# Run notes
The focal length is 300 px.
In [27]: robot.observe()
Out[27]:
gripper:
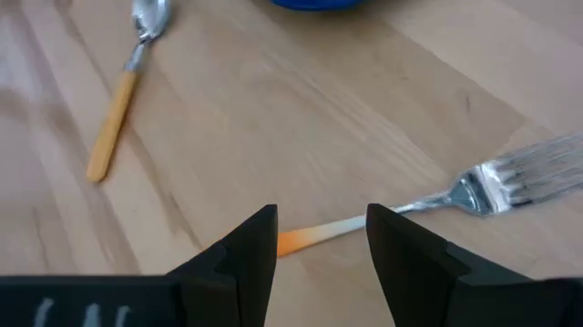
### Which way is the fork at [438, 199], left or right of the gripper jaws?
I'd say right.

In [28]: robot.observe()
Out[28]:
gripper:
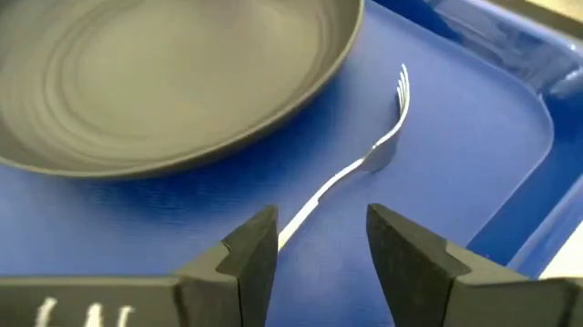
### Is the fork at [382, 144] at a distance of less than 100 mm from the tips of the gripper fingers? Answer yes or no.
yes

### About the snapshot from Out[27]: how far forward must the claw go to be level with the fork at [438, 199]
Close to 43 mm.

